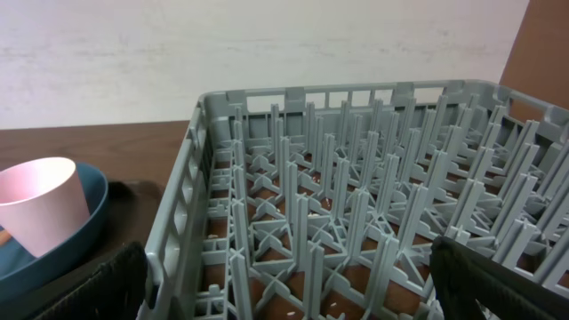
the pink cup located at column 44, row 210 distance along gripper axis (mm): 138
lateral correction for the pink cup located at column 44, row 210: left
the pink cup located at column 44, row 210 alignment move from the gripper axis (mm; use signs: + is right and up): (-211, -75)
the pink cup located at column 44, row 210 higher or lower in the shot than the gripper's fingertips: higher
